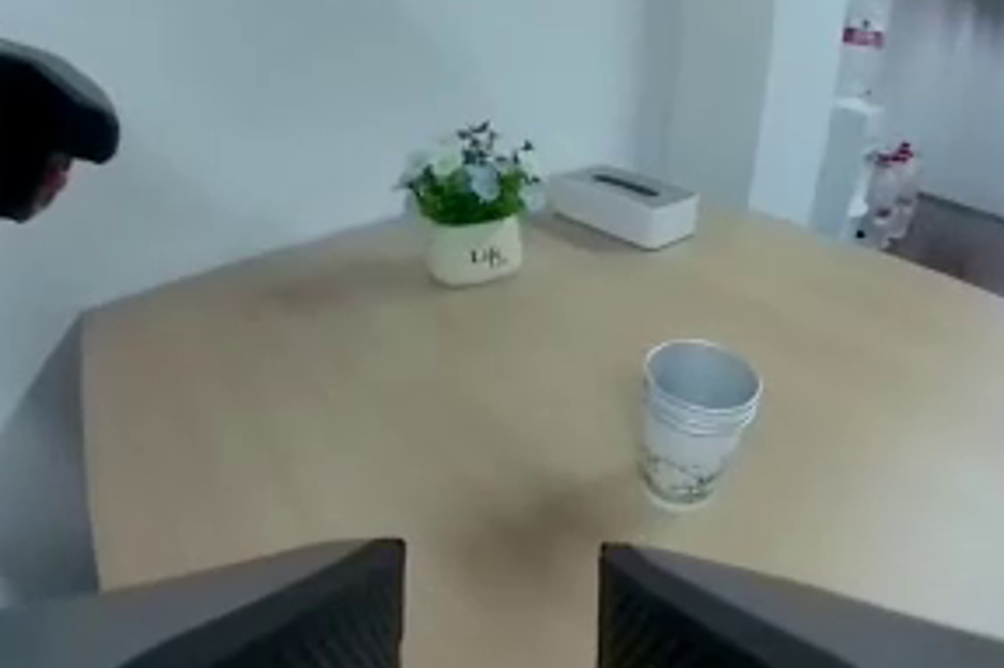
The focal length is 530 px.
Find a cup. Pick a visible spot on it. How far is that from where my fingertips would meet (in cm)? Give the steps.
Where the fingertips would meet: pixel (465, 540), depth: about 10.7 cm
Cup: pixel (701, 421), depth: about 31.1 cm
Ahead = object depth - fingertip depth = 31.1 - 10.7 = 20.4 cm
Right of the fingertips: about 13.3 cm
Down from the fingertips: about 2.7 cm
Total distance = sqrt(ahead^2 + right^2 + down^2) = sqrt(20.4^2 + 13.3^2 + 2.7^2) = 24.5 cm
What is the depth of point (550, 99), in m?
1.029
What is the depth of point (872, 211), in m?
2.383
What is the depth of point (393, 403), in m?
0.472
